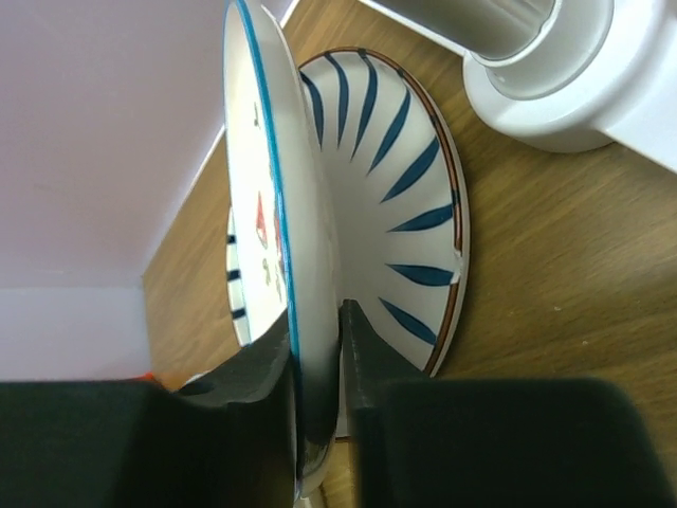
the round plate at pixel (x=282, y=217) lateral position vs fingertips: left: 0.7 cm
the round plate at pixel (x=282, y=217) camera depth: 9.4 cm
